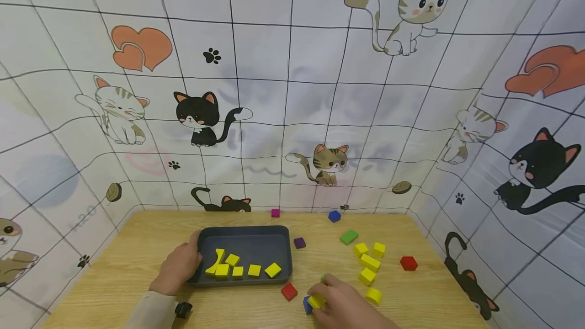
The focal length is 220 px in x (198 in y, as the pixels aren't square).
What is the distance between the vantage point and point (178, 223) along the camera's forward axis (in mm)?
720

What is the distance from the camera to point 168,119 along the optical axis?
54.5cm

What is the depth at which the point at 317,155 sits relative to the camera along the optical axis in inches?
25.14

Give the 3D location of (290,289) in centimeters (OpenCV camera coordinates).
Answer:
(0.2, 34.6, 54.4)

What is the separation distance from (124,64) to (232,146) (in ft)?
0.979

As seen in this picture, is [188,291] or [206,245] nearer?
[188,291]

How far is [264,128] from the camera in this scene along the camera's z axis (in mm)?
582

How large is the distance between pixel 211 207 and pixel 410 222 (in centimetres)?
72.4

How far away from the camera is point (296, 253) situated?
0.645 m

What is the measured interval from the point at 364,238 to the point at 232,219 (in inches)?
17.59

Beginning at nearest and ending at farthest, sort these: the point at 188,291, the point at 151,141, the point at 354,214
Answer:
the point at 188,291 < the point at 151,141 < the point at 354,214

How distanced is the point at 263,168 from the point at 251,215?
0.700ft

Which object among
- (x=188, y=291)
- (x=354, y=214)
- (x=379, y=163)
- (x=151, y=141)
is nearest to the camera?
(x=188, y=291)

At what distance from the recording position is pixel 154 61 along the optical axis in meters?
0.454

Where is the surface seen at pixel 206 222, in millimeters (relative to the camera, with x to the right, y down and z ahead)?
(-279, 216, 731)

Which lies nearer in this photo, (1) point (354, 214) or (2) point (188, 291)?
(2) point (188, 291)

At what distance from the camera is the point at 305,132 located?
1.963ft

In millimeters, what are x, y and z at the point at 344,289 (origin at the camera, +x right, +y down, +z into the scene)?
(105, 264, 413)

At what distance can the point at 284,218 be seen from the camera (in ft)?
2.518

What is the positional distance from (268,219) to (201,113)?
0.432 meters

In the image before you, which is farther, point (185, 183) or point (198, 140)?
point (185, 183)

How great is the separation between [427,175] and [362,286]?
1.387 ft

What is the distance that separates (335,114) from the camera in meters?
0.560
